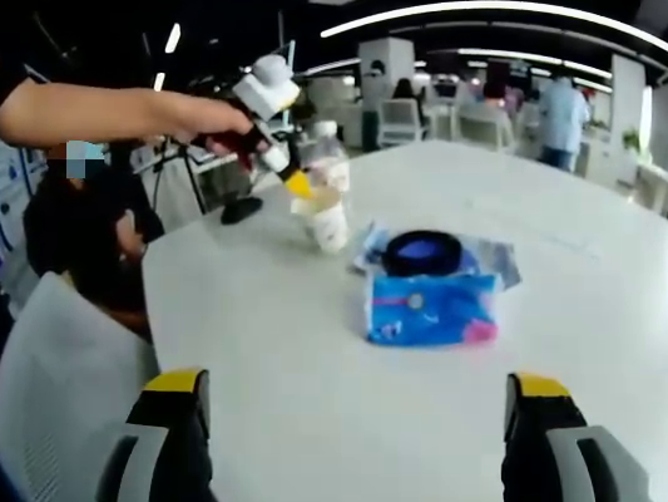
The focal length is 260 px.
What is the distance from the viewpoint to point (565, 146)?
1.578 meters

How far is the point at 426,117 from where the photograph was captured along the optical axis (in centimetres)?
267.1

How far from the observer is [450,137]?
9.820ft

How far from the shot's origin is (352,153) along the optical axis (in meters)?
3.832

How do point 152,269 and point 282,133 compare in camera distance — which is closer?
point 152,269

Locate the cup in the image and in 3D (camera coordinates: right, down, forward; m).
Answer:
[328,220], at (-0.007, -0.040, 0.342)

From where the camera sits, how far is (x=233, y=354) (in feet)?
0.836

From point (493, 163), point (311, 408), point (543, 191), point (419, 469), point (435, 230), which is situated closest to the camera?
point (419, 469)

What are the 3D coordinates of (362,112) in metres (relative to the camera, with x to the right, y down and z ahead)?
(0.360, -1.869, 3.226)

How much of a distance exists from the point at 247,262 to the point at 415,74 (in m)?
5.073

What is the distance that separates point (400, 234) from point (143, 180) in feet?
5.831

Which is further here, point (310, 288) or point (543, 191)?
point (543, 191)

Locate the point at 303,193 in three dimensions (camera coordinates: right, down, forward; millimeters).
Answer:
(-40, -74, 341)

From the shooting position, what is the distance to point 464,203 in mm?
480

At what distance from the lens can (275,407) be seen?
20.1 cm

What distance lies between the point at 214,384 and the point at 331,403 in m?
0.120

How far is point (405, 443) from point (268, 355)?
0.156m

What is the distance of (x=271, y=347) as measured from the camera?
260mm
